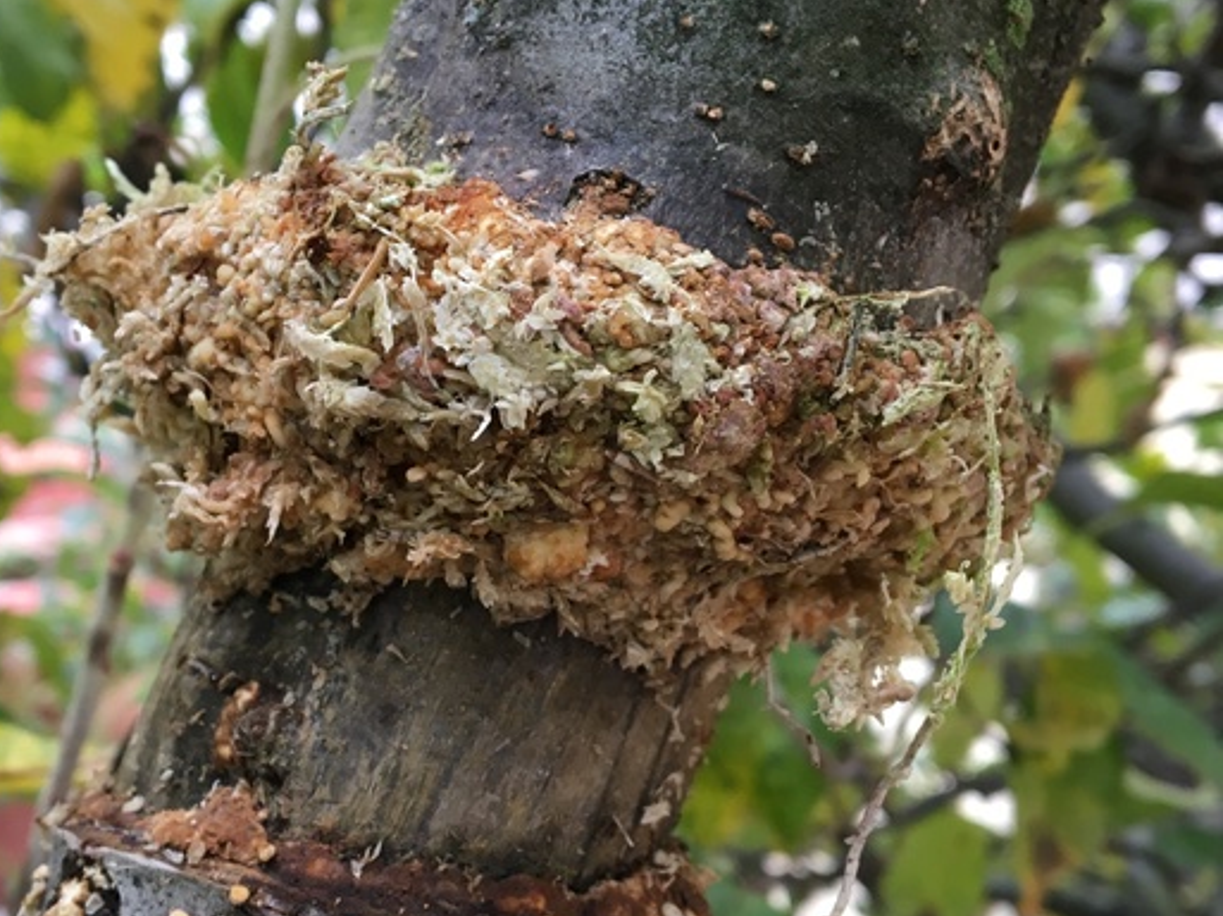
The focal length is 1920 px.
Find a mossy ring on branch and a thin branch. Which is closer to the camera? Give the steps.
Mossy ring on branch: pixel (547, 411), depth ≈ 18.5 cm
Thin branch: pixel (96, 650), depth ≈ 30.2 cm
Compare the depths: 18.5 < 30.2
Answer: mossy ring on branch
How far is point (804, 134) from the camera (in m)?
0.193
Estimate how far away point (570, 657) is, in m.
0.197
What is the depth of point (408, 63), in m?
0.203
